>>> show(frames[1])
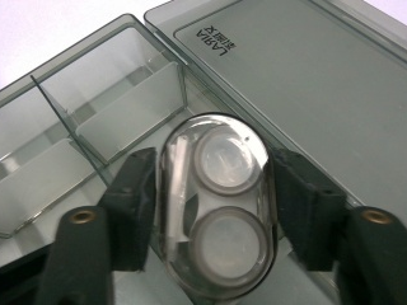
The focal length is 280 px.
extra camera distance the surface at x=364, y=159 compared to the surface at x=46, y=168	3.0cm.
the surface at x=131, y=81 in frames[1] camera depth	18.5cm.
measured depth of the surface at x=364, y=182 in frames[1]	15.1cm.
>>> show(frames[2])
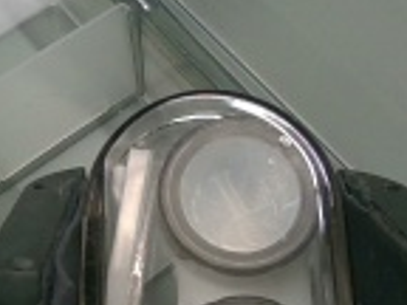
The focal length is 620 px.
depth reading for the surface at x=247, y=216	8.3cm.
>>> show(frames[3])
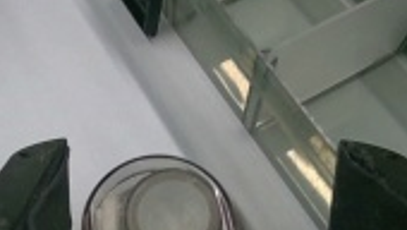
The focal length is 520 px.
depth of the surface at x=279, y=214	15.7cm.
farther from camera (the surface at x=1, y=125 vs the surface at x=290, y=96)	The surface at x=1, y=125.
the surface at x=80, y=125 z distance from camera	16.7cm.
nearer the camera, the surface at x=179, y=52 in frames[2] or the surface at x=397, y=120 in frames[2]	The surface at x=179, y=52 in frames[2].
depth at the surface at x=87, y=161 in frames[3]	16.1cm.
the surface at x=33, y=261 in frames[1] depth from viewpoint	5.9cm.
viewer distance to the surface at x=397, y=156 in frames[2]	18.0cm.
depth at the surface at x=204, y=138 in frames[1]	8.6cm.
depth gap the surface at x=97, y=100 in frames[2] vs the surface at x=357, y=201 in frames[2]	9.0cm.
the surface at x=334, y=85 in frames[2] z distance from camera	18.9cm.
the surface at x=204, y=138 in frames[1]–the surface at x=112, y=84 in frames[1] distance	12.3cm.
